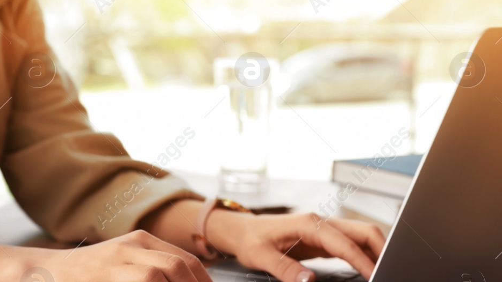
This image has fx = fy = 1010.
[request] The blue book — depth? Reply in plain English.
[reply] About 921 mm.
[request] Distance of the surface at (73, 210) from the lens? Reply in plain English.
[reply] It's roughly 857 mm from the lens.
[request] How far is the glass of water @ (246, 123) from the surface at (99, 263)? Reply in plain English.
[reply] Roughly 523 mm in a straight line.
